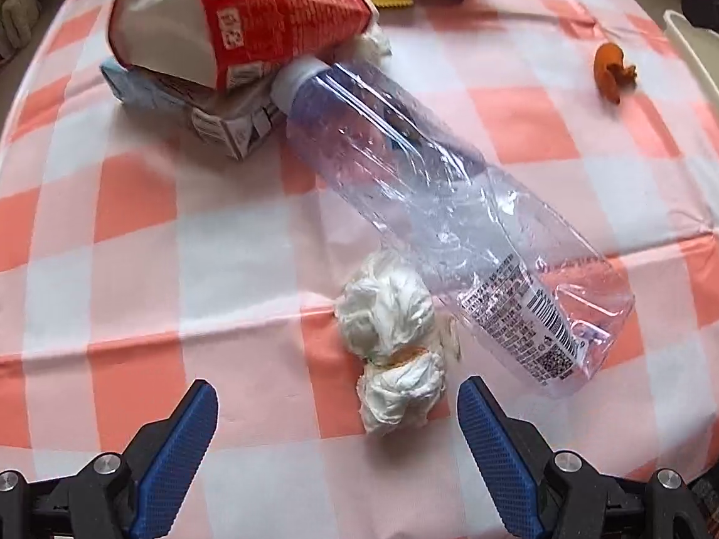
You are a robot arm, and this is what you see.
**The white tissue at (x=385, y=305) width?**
It measures about 3.5 cm.

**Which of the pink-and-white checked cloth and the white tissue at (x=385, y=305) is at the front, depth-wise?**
The white tissue is closer.

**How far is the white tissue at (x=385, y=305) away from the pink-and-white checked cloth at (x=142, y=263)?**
It's about 12.3 cm.

